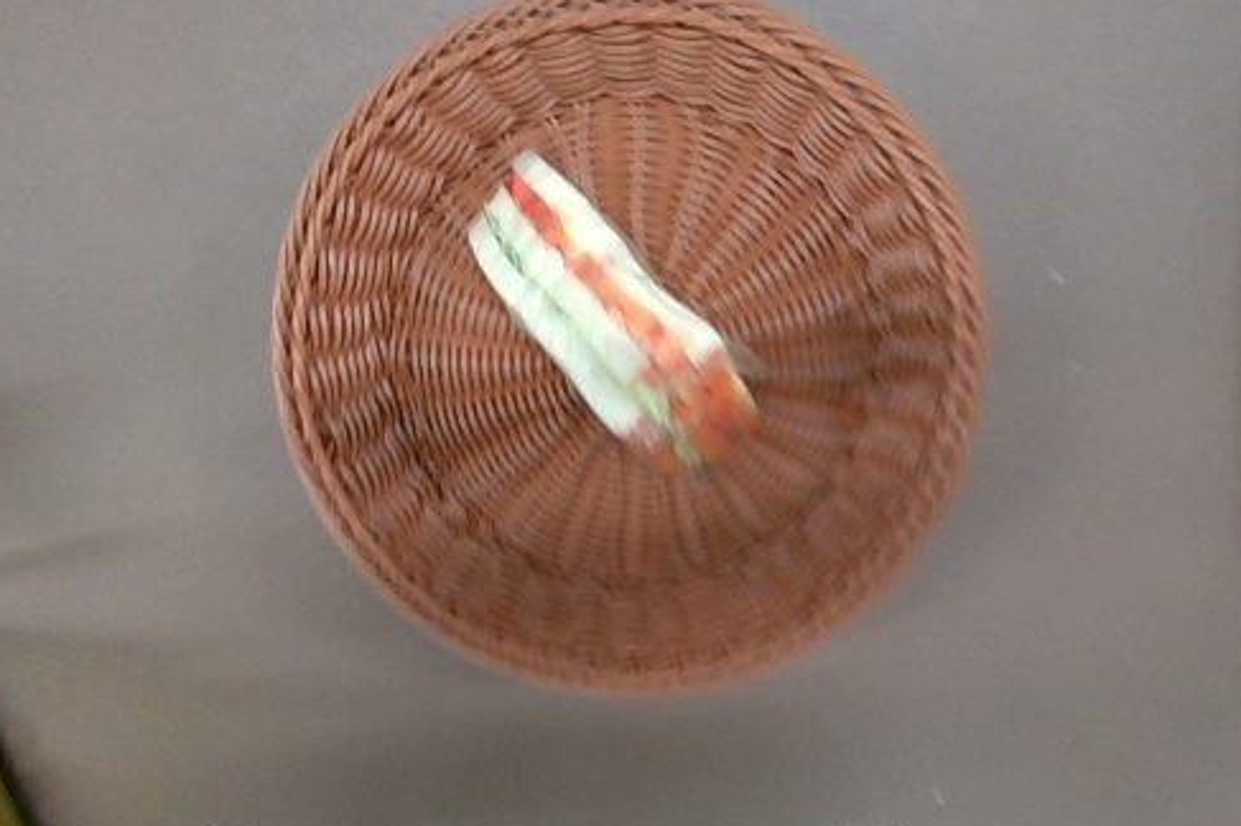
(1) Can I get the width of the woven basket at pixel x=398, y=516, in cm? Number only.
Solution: 29.0
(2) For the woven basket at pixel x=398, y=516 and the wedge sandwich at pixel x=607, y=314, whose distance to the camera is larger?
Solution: woven basket
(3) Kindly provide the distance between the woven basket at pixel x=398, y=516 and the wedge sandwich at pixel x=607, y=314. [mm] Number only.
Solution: 156
